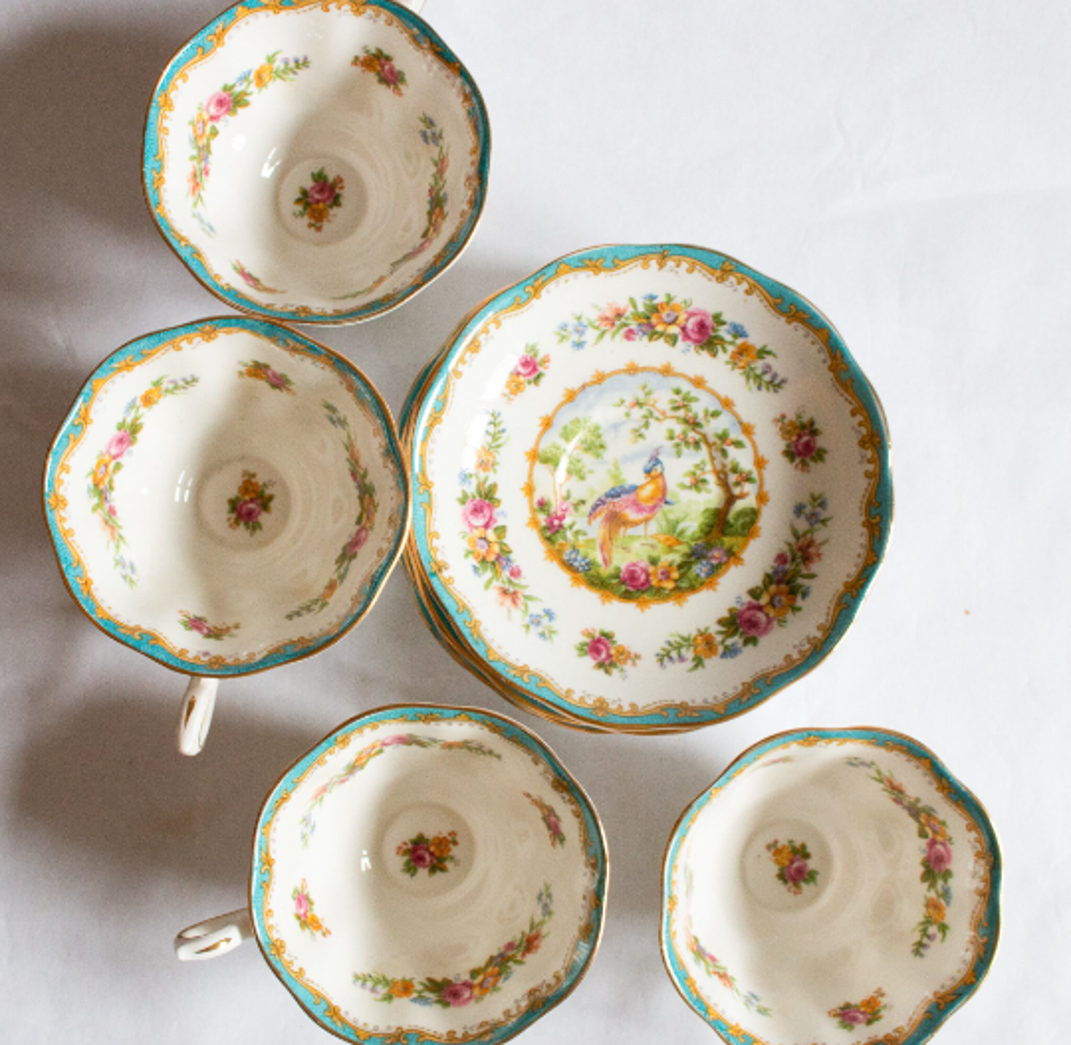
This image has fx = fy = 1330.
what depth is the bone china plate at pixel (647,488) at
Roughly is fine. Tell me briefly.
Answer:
Estimated at 38 centimetres.
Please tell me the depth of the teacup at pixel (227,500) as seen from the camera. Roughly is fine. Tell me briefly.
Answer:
Approximately 38 centimetres.
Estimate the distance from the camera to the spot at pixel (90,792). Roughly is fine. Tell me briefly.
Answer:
About 38 centimetres from the camera.
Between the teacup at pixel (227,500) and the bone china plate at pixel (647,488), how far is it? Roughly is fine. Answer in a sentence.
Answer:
The distance is about 12 centimetres.
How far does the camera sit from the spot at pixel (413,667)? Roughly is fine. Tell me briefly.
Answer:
Close to 38 centimetres.
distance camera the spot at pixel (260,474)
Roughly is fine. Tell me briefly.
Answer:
Somewhere near 38 centimetres.
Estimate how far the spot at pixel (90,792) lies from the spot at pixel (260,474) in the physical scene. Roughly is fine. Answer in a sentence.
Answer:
My estimate is 10 centimetres.
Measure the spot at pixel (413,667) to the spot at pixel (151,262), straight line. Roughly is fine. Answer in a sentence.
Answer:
That's roughly 14 centimetres.
